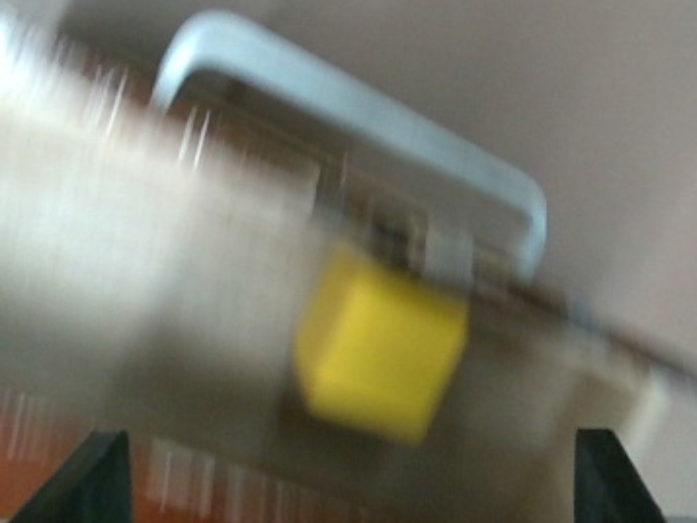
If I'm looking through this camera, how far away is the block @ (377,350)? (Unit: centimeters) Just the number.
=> 29.5
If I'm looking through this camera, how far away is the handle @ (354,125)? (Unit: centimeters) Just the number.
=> 44.1
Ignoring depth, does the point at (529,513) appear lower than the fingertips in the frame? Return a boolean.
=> True
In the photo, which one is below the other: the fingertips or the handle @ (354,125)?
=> The fingertips
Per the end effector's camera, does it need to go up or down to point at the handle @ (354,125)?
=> up
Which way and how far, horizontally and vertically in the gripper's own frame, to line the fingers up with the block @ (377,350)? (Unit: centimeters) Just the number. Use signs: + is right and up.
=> (0.1, -2.2)
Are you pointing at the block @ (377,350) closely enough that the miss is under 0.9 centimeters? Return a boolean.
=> False
